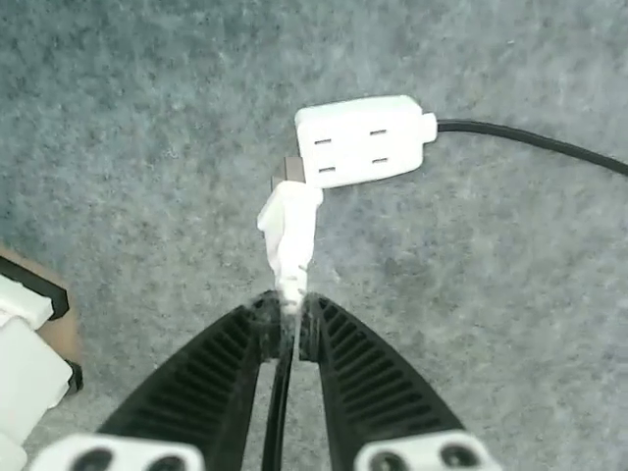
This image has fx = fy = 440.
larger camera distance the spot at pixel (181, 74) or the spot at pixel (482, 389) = spot at pixel (482, 389)
